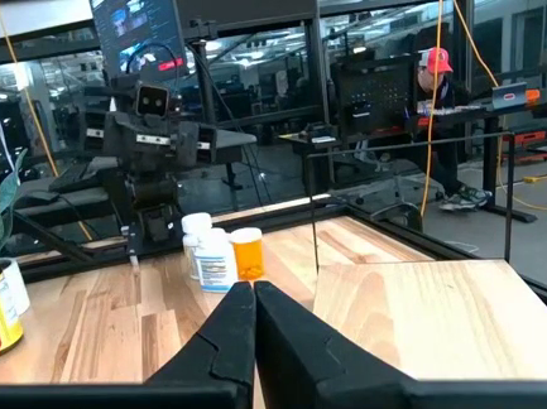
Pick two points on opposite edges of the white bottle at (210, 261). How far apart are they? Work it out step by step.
Actual span ≈ 5.2 cm
Edge pixels: (197, 264), (234, 257)
Apparent span = √((234 - 197)² + (264 - 257)²) = 38 px
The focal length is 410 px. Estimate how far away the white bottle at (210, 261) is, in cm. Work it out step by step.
Depth = focal length · actual span / apparent span = 410 · 5.2 / 38 = 56.1 cm
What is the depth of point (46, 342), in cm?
50.6
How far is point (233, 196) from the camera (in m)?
3.033
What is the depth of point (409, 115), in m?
2.343
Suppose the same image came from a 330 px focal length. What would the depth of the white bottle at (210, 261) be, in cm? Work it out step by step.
Depth = focal length · actual span / apparent span = 330 · 5.2 / 38 = 45.2 cm
